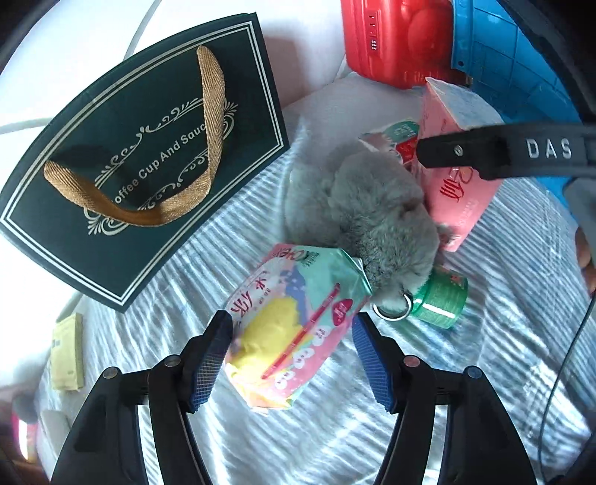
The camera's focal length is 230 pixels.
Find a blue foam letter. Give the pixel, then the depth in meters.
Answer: I can't answer that: there isn't a blue foam letter in the photo.
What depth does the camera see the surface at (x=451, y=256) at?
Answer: Around 0.167 metres.
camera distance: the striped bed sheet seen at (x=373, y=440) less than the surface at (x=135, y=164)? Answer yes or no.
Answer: Yes.
